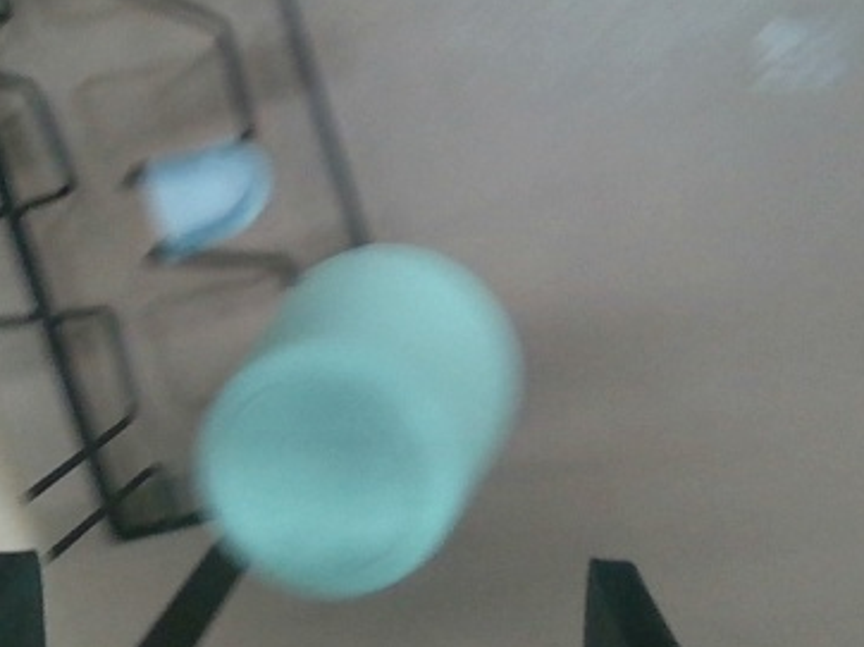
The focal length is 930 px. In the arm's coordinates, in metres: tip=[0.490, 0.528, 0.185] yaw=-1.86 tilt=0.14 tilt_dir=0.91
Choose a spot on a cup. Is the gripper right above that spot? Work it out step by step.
Cup: pixel (359, 421)
Where the gripper would land: (355, 504)
Error right in the picture ≈ 0.001 m
Error up in the picture ≈ 0.018 m
Picture right, in the arm's axes = (cos(yaw), sin(yaw)) = (cos(-1.86), sin(-1.86)) = (-0.285, -0.958)
Picture up, in the arm's axes = (-sin(yaw), cos(yaw)) = (0.958, -0.285)
Move = error right × picture right + error up × picture up = 0.001 × (-0.285, -0.958) + 0.018 × (0.958, -0.285) = (0.017, -0.006) m
Goal = tip + move = (0.490, 0.528) + (0.017, -0.006) = (0.507, 0.522) m
Length of the move = √(0.017² + (-0.006)²) = 0.018 m
Lined up (within 0.02 m)? 0.018 < 0.02, so yes
